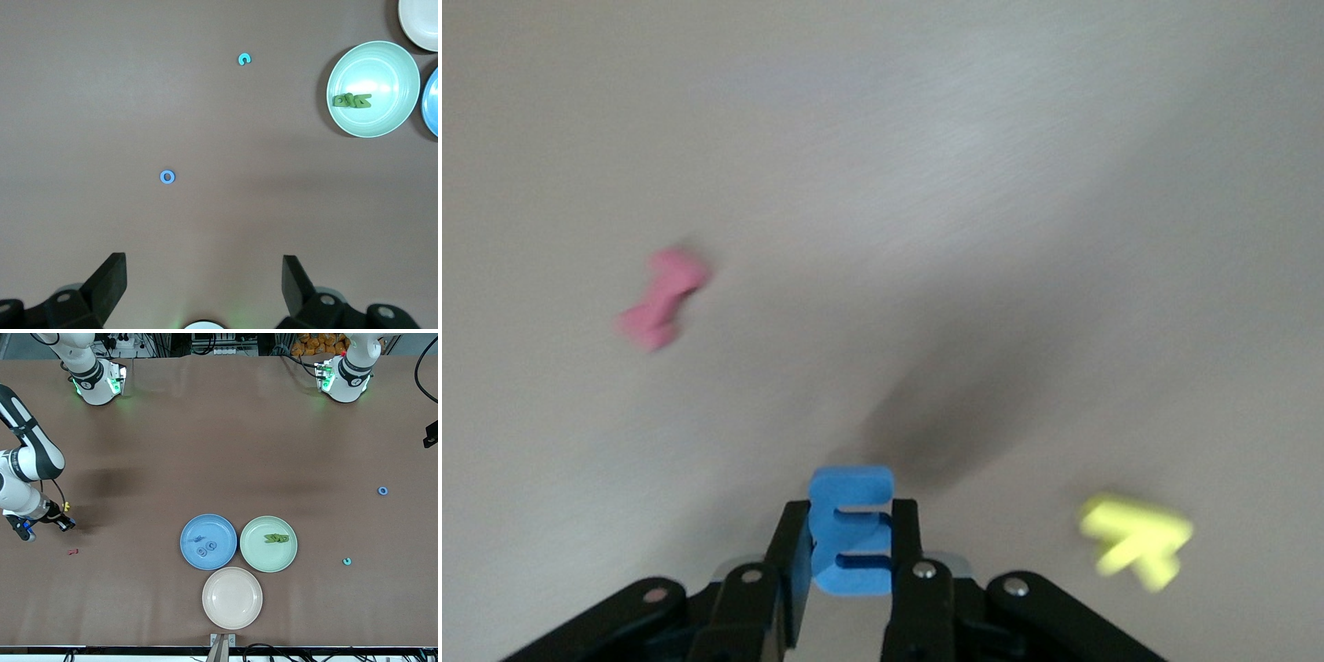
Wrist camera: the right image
**Question:** How distant is the blue letter @ (849, 531) from pixel (570, 407)? Measure in meters. Digits only.
**Answer:** 0.109

**Question:** I want to know how far pixel (678, 542) is from pixel (839, 356). Measure in meters. Digits only.
**Answer:** 0.089

**Question:** Please give distance of pixel (822, 180) from pixel (912, 97). Measure in meters. Digits only.
**Answer:** 0.037

